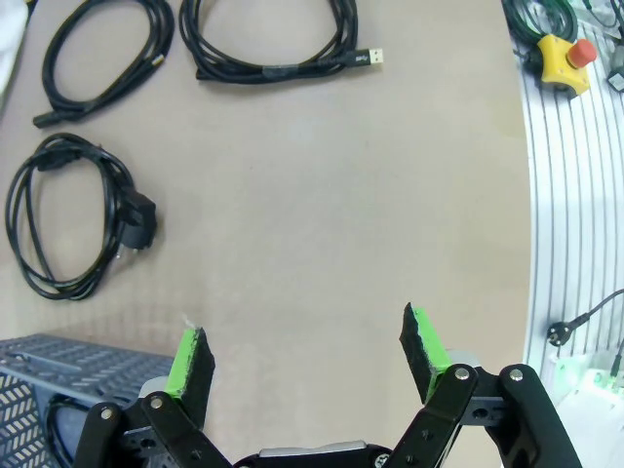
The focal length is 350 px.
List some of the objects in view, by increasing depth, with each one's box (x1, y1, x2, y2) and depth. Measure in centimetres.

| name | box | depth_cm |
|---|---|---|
| gray plastic basket | [0, 334, 173, 468] | 19.3 |
| black power plug | [120, 187, 157, 251] | 25.6 |
| black power cable | [5, 134, 156, 300] | 25.8 |
| black power cable | [43, 394, 89, 468] | 27.8 |
| black power cable | [178, 0, 383, 84] | 28.0 |
| black power cable | [33, 0, 175, 129] | 28.4 |
| black power plug | [548, 313, 591, 347] | 39.1 |
| green cable | [502, 0, 578, 46] | 41.8 |

